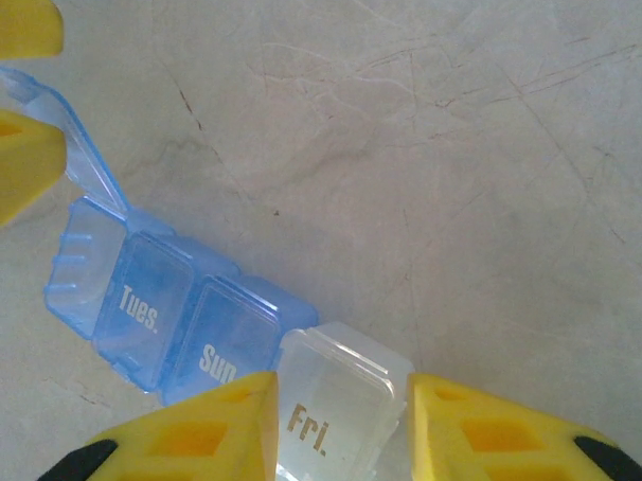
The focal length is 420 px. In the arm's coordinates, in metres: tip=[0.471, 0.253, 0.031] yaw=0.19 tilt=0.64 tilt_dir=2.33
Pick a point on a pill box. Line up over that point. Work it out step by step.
Pill box: pixel (342, 380)
Spot straight below the gripper: (340, 396)
Error right in the picture ~ 0.002 m
Error up in the picture ~ 0.005 m
Picture right, in the arm's axes = (cos(yaw), sin(yaw)) = (cos(0.19), sin(0.19)) = (0.982, 0.189)
Picture up, in the arm's axes = (-sin(yaw), cos(yaw)) = (-0.189, 0.982)
Move = error right * picture right + error up * picture up = 0.002 * (0.982, 0.189) + 0.005 * (-0.189, 0.982) = (0.001, 0.005) m
Target = tip + move = (0.471, 0.253) + (0.001, 0.005) = (0.472, 0.258) m
Distance to move = sqrt(0.001**2 + 0.005**2) = 0.005 m
Lined up before moving (within 0.02 m)? 0.005 < 0.02, so yes
